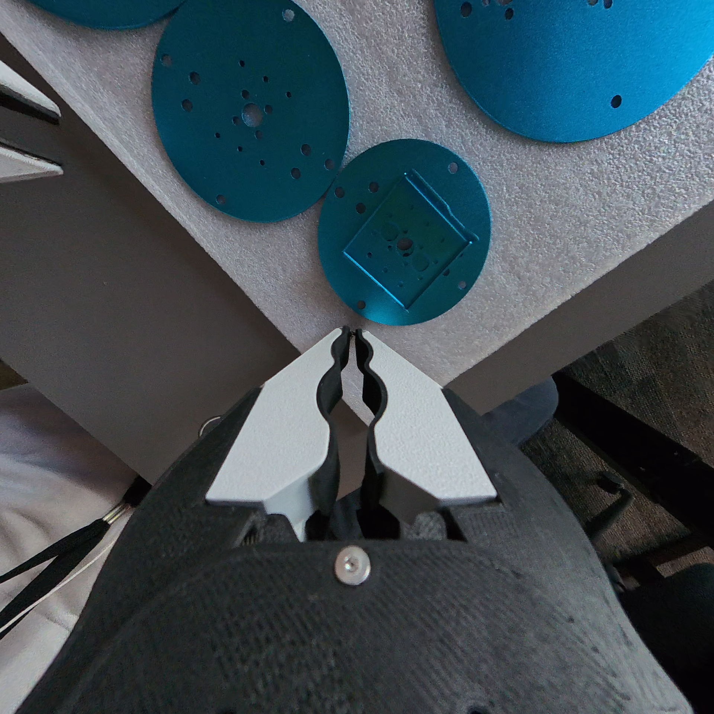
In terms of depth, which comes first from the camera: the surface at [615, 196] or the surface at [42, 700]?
The surface at [42, 700], it seems.

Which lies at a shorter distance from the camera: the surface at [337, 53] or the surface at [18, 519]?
The surface at [337, 53] is closest.

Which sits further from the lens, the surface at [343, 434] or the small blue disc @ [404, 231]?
The surface at [343, 434], it's more distant.

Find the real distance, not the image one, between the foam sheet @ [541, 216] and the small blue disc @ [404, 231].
approx 6.4 centimeters

